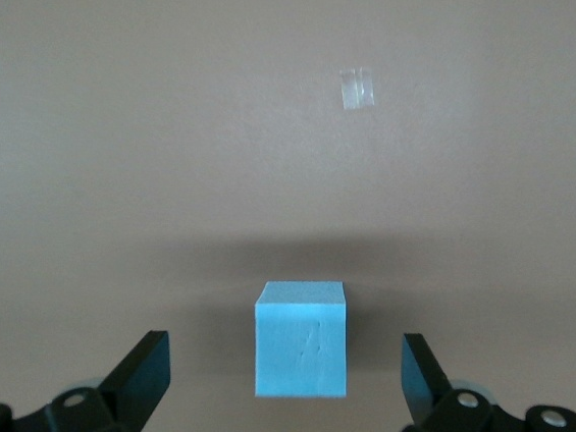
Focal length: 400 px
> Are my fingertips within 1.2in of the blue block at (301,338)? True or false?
False
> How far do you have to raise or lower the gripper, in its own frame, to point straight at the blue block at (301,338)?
Down 1.2in
